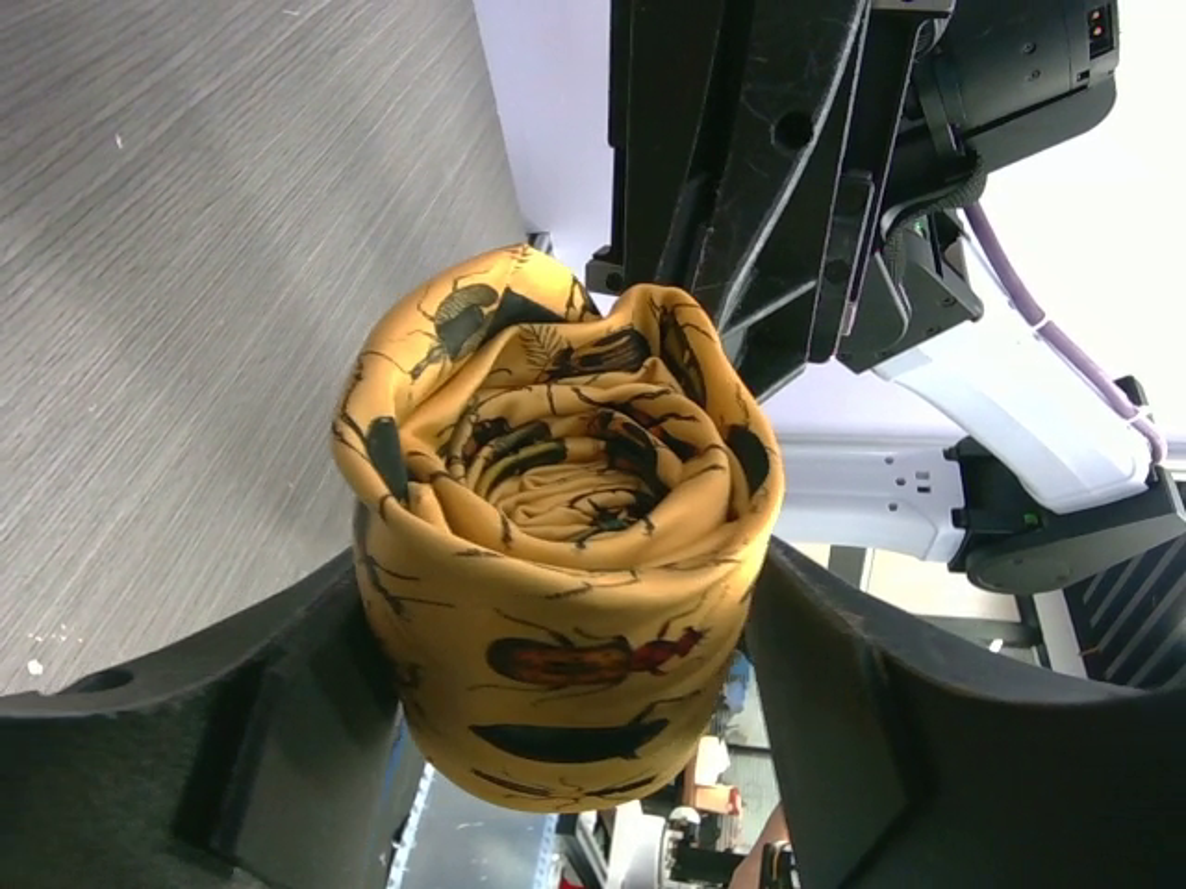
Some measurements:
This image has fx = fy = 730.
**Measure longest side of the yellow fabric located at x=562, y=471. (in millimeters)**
About 78 millimeters.

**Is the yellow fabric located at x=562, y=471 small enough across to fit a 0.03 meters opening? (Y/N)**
N.

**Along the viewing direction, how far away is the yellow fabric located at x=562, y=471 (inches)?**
About 4.6 inches.

